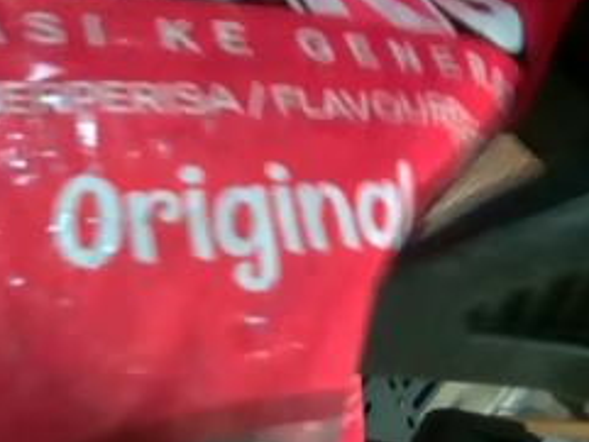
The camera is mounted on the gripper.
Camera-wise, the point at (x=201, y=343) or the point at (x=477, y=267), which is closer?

point at (x=201, y=343)

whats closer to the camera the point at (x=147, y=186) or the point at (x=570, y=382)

point at (x=147, y=186)

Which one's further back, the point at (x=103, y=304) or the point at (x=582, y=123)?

point at (x=582, y=123)

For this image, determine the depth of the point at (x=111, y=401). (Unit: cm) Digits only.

5.8

